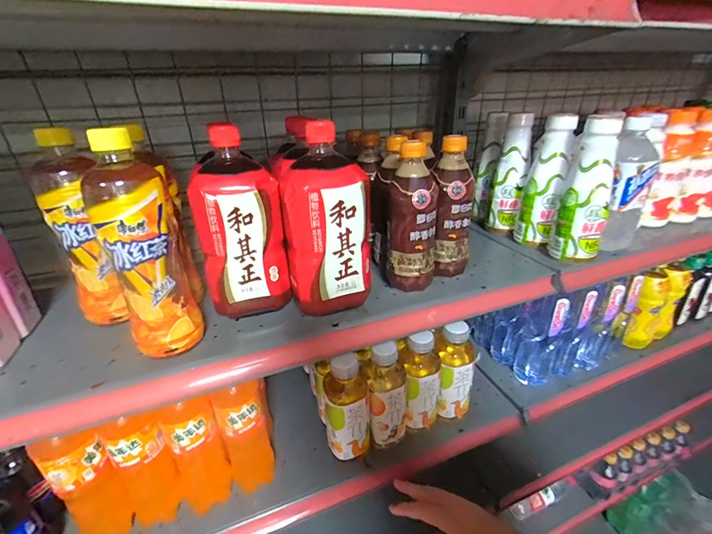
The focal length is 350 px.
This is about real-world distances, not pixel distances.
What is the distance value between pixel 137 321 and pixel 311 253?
0.183 m

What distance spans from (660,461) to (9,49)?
1759mm

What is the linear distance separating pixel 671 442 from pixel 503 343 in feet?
2.812

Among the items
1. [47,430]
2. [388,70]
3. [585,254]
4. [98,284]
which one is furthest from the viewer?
[388,70]

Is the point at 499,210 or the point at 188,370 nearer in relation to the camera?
the point at 188,370

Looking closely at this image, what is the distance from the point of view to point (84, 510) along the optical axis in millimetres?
434

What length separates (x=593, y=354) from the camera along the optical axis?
75.7 centimetres

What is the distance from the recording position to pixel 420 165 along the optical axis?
1.361ft

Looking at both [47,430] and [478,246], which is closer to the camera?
[47,430]

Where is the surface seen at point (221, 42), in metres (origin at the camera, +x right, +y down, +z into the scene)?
(-0.180, -0.300, 0.472)

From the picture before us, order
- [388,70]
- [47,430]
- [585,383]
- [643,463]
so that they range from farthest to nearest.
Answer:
[643,463], [585,383], [388,70], [47,430]

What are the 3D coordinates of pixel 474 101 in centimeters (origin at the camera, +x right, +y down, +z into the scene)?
(23.2, -32.3, 69.0)

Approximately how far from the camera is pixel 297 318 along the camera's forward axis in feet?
1.399

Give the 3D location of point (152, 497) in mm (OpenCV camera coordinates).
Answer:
(-270, 305, 467)

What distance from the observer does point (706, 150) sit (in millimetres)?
627

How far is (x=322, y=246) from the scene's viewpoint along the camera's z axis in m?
0.381

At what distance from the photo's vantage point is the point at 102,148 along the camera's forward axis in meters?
0.294

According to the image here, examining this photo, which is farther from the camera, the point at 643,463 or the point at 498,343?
the point at 643,463

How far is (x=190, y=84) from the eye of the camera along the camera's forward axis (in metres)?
0.495

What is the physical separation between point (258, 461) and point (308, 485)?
0.397 feet

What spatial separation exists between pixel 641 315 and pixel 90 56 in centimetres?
105.0

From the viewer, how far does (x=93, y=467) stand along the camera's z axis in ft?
1.365

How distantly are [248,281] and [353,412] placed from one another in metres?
0.248
